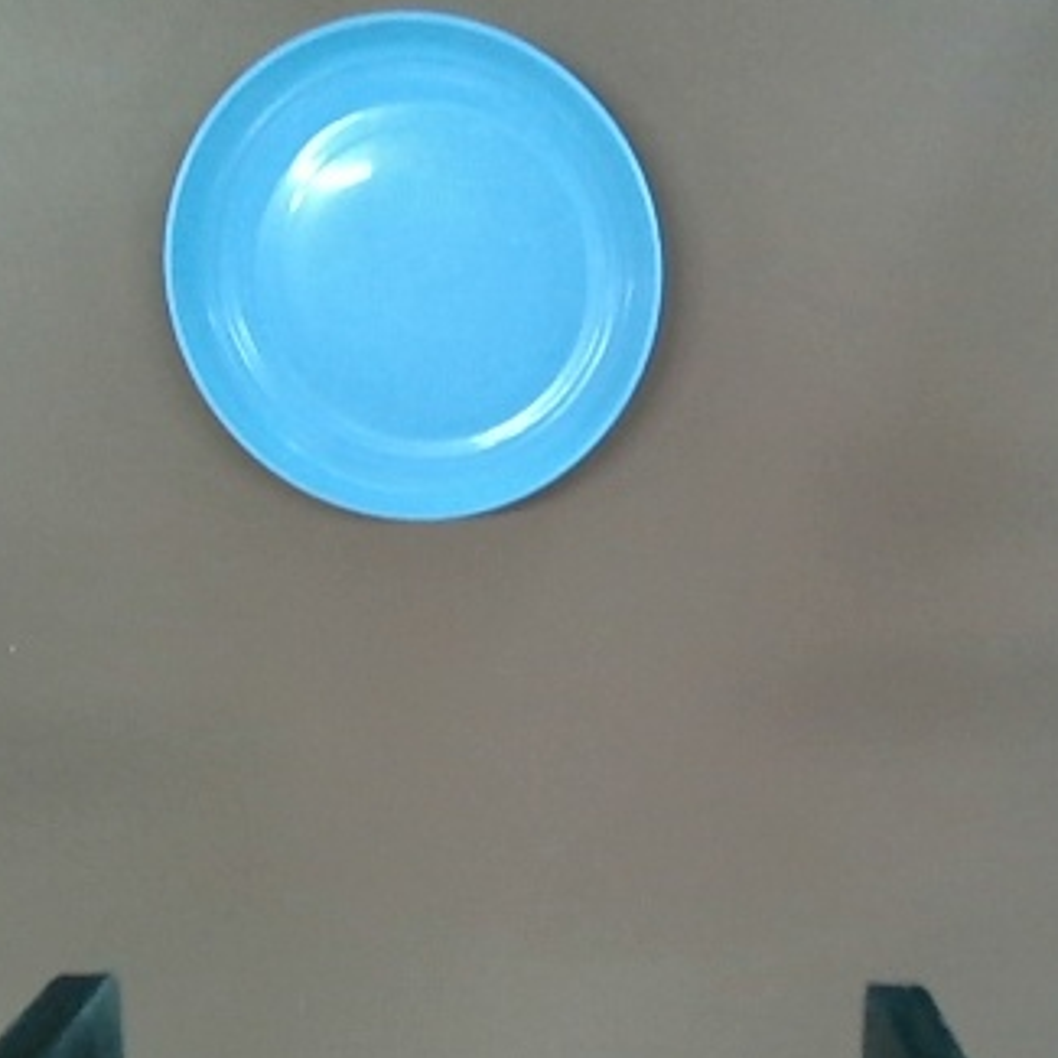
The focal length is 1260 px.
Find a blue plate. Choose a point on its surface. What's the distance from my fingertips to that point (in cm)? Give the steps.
Where the fingertips would meet: pixel (504, 1014), depth ≈ 16.4 cm
Blue plate: pixel (411, 268), depth ≈ 51.7 cm
Forward = object depth − fingertip depth = 51.7 − 16.4 = 35.3 cm
Right of the fingertips ≈ -6.1 cm
Down from the fingertips ≈ -17.7 cm
Total distance = √(forward² + right² + down²) = √(35.3² + (-6.1)² + (-17.7)²) = 40.0 cm
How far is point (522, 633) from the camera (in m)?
0.56
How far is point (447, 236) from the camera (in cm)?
51.3
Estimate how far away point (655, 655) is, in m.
0.56
